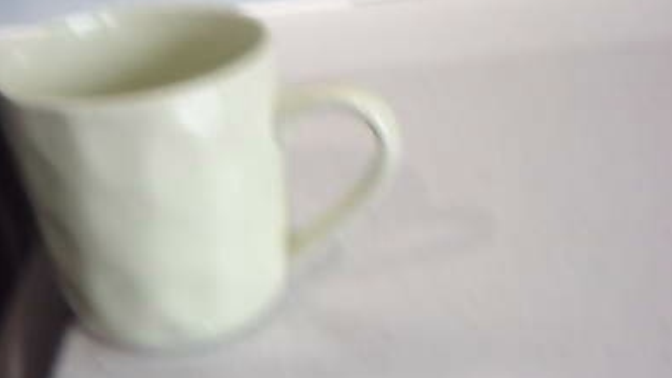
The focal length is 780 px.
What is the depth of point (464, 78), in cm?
43.9
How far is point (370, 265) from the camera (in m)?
0.294
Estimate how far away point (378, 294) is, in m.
0.279
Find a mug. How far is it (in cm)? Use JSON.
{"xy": [143, 115], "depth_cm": 21.4}
